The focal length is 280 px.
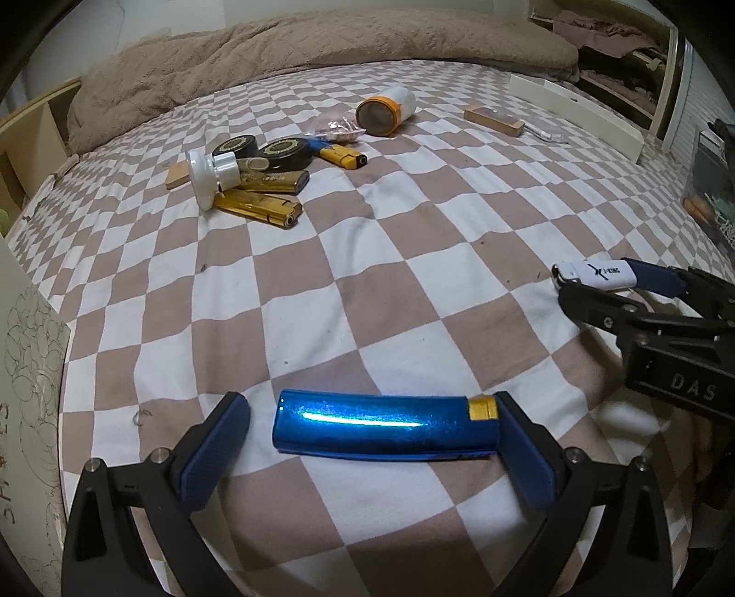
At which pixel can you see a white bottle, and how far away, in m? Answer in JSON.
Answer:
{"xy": [212, 177], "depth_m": 0.162}

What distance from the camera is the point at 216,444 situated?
78mm

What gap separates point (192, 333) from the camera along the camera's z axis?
0.12m

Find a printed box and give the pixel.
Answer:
[27,367]

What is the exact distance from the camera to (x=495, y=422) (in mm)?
88

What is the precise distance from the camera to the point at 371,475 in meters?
0.09

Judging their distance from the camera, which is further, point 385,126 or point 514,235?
point 385,126

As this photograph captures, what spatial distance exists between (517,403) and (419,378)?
42 mm

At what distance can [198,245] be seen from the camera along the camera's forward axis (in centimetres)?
16.3

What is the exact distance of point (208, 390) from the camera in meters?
0.11

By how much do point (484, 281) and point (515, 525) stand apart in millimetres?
111

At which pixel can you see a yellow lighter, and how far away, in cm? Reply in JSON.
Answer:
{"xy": [342, 155], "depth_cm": 19.7}

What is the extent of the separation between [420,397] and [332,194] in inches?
5.71

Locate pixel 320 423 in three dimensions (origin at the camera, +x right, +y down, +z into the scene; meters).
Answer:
(-0.015, 0.037, 0.091)

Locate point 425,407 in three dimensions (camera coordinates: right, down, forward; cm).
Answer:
(2.1, 3.2, 9.4)

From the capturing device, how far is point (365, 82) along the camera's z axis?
0.38 metres

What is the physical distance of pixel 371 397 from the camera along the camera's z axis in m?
0.10

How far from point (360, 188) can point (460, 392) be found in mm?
148

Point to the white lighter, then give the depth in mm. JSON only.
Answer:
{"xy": [597, 274], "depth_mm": 120}

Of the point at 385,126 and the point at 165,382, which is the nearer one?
the point at 165,382

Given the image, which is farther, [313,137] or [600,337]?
[313,137]

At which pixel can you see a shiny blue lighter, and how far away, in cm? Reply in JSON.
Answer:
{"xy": [381, 429], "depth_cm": 9.0}
